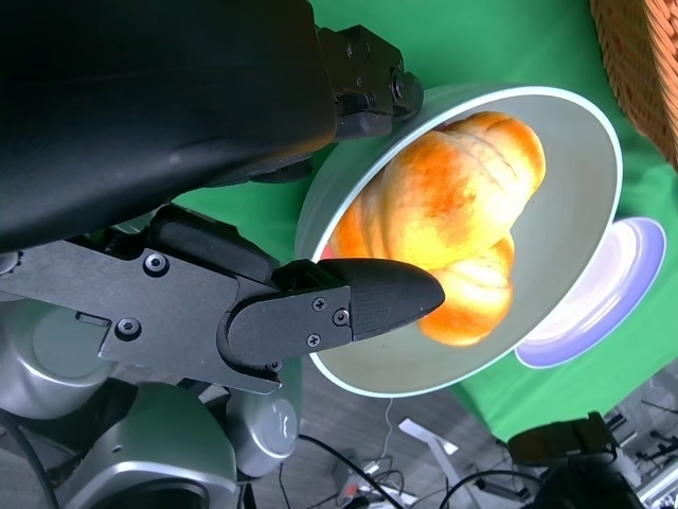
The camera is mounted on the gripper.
Is point 103,366 farther from the camera than the bowl located at 572,171? Answer: Yes
Next, the distance between the bowl located at 572,171 and point 47,321. Answer: 0.370 m
What's the distance from my viewpoint to point 150,484? Answer: 0.307 m
Which is nearest the camera out of point 47,450 and point 568,123? Answer: Point 568,123
At what distance from the camera does point 47,321 appear? Answer: 0.293 m
How far away from the viewer does point 536,82 sit? Answer: 0.292 m
What depth does the camera see point 33,425 at? Answer: 0.297 m
How far from point 536,82 is point 103,366? Answer: 0.387 m
